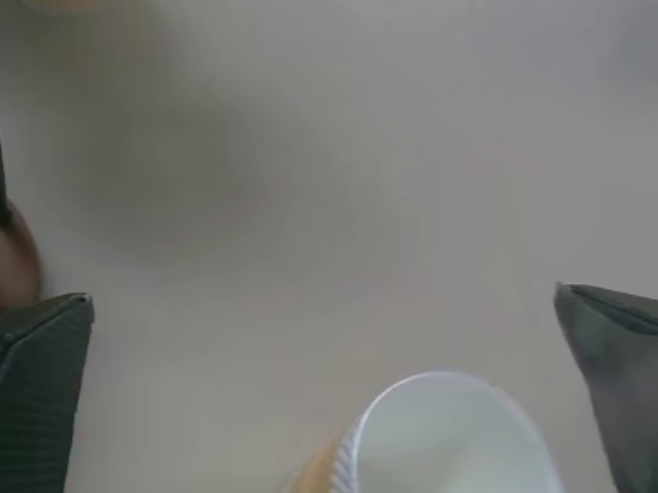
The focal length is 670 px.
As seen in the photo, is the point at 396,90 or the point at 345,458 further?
the point at 396,90

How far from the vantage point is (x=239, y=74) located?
34.2cm

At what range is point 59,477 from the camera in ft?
0.27

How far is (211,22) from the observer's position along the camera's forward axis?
0.35 m

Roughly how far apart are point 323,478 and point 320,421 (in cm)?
5.9

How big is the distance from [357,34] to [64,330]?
0.33m

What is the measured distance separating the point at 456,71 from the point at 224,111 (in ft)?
0.50

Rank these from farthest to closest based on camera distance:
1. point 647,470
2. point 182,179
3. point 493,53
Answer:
1. point 493,53
2. point 182,179
3. point 647,470

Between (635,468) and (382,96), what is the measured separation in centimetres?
30.8

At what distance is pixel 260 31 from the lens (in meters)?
0.36

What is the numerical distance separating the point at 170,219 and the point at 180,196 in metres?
0.01

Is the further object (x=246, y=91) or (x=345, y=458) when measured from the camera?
(x=246, y=91)

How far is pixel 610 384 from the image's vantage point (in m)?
0.09

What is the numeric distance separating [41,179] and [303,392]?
0.478 feet

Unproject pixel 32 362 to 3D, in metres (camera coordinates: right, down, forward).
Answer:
(-0.034, 0.013, 0.073)

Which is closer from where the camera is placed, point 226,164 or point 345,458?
point 345,458

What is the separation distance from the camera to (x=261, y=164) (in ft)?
1.06

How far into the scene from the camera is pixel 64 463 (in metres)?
0.08

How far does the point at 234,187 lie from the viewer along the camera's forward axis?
313 mm

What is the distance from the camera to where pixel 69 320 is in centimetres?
8.7

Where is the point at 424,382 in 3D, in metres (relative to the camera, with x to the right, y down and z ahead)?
(0.032, 0.045, 0.225)

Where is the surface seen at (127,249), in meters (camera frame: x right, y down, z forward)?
(-0.087, 0.002, 0.280)

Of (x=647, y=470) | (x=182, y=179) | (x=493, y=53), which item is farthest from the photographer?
(x=493, y=53)
